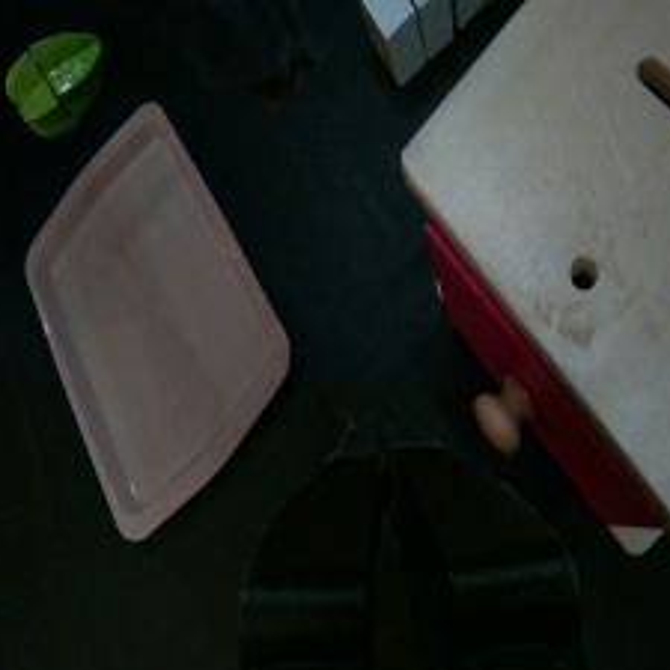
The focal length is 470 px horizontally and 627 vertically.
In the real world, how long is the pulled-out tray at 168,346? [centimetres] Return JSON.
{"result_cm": 25}

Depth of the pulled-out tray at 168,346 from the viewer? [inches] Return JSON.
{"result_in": 14}

